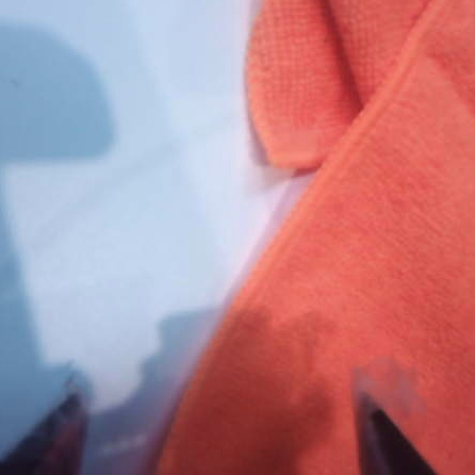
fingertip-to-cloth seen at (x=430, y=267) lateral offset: right 2.2 inches
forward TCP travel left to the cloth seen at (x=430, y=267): 1.9 inches
